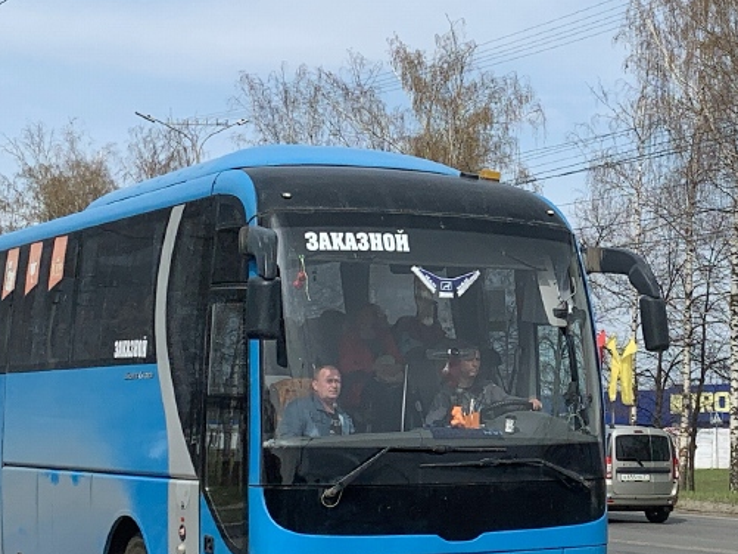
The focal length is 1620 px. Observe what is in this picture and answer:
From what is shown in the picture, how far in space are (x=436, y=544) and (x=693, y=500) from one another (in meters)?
31.0

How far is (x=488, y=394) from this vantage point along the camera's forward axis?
960cm

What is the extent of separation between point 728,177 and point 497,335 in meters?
33.8

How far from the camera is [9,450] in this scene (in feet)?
41.8

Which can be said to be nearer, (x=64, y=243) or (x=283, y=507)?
(x=283, y=507)

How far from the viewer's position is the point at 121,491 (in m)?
10.6

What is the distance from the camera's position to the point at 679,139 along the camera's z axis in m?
42.8

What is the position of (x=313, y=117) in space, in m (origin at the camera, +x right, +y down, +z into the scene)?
(-1.96, -5.60, 56.85)

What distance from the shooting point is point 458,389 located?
951 centimetres

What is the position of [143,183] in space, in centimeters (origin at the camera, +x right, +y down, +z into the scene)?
(-162, -67, 1167)

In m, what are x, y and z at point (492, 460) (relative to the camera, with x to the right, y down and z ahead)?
(0.73, 1.08, 9.49)

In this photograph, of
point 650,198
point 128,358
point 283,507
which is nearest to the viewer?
point 283,507

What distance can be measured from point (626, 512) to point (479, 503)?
971 inches

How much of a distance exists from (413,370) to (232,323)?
1.09 metres

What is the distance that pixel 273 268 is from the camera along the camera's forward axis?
8968 mm

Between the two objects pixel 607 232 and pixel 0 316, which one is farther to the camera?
pixel 607 232

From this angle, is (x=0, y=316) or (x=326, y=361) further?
(x=0, y=316)

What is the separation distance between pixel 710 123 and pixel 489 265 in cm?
3302

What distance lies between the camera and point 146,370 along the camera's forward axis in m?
10.3

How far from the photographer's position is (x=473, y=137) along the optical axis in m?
53.7

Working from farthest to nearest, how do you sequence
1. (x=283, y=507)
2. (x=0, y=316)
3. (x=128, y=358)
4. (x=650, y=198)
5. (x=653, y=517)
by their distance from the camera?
(x=650, y=198)
(x=653, y=517)
(x=0, y=316)
(x=128, y=358)
(x=283, y=507)

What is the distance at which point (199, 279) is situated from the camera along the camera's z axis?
387 inches

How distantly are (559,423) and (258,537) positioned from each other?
2.02 metres
